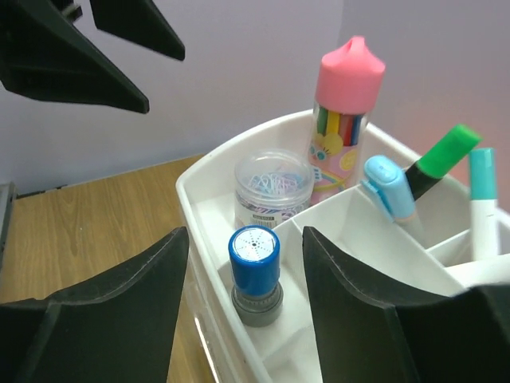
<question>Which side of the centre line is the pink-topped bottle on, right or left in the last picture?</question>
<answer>Right.</answer>
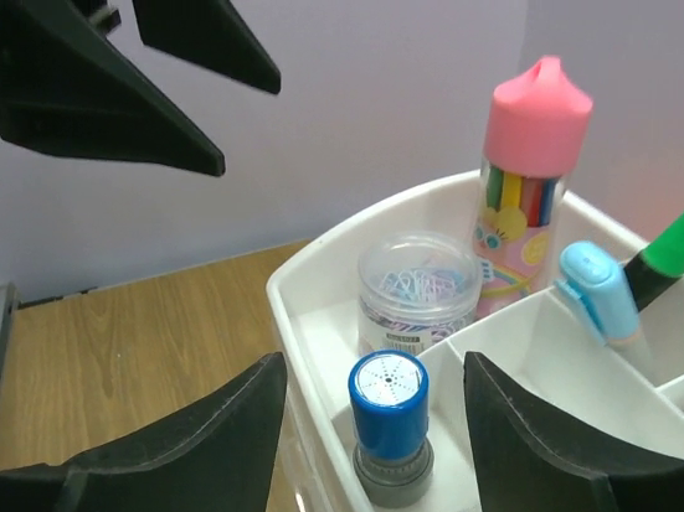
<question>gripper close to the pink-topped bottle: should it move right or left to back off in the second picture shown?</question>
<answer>Left.</answer>
